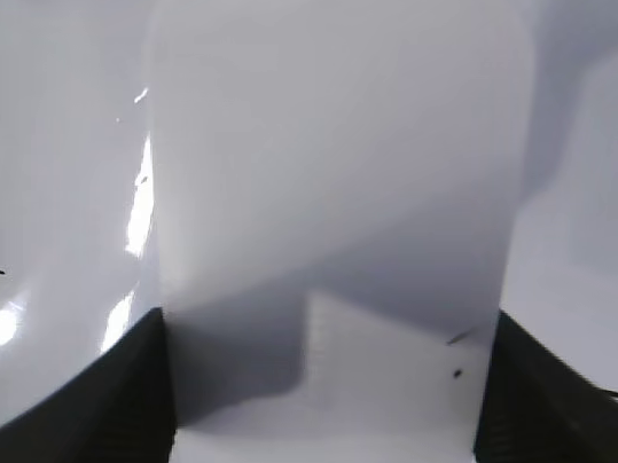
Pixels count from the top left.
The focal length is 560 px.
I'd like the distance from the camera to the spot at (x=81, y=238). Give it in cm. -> 26.8 cm
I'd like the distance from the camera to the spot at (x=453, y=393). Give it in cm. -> 10.0 cm
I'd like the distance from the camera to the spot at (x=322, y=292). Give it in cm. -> 9.0 cm
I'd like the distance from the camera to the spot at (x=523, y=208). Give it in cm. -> 18.7 cm
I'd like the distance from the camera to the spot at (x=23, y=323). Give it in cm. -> 28.9 cm
